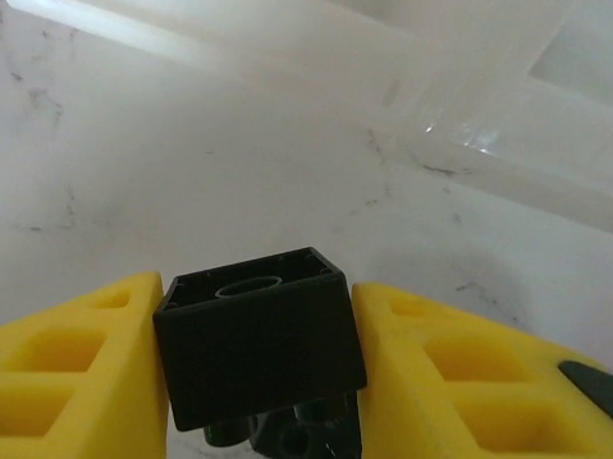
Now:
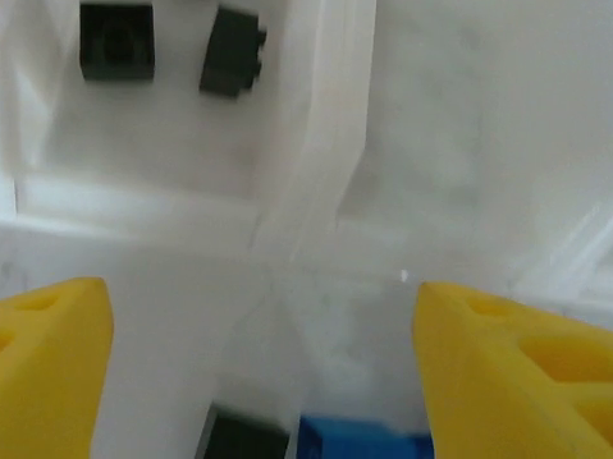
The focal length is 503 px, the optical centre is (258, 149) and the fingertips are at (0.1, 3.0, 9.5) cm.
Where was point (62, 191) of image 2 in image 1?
out of view
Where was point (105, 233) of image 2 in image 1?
[180, 48]
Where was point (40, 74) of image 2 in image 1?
out of view
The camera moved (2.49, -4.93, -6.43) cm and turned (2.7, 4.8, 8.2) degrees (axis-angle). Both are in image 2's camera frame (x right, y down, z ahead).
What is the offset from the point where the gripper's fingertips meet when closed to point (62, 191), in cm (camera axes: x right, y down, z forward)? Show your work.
Same point in image 1: out of view, so can't triangulate
Estimated depth ≈ 18.4 cm
Right of the camera = (x - centre x) · depth / focal length = (62 - 258) · 18.4 / 503 = -7.2 cm
Down from the camera = (y - centre y) · depth / focal length = (191 - 149) · 18.4 / 503 = 1.5 cm
Offset = (right, down, depth) - fingertips = (-7.2, 1.5, 18.4) - (0.1, 3.0, 9.5) = (-7.3, -1.5, 8.9) cm
Between the fingers? no
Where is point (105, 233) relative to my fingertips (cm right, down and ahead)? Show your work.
Same point in image 1: (180, 48)
Lens distortion: small
With the camera's turn undone = (180, 48) rotated by (-2.7, -4.8, -8.2) degrees = (125, 86)
Disparity in y = 86 - 233 = -147 px
Pixels from centre = 86 - 149 = -63 px
Depth = (focal length · move down - pixels from centre · move ahead) / disparity = (503 · (-4.93) - (-63) · (-6.43)) / (-147) = (-2479.79 - 405.09) / (-147) = -2884.88 / (-147) = 19.6 cm
Right of the camera = (x - centre x) · depth / focal length = (105 - 258) · 19.6 / 503 = -6.0 cm
Down from the camera = (y - centre y) · depth / focal length = (233 - 149) · 19.6 / 503 = 3.3 cm
Offset = (right, down, depth) - fingertips = (-6.0, 3.3, 19.6) - (0.1, 3.0, 9.5) = (-6.1, 0.3, 10.1) cm
Between the fingers? no
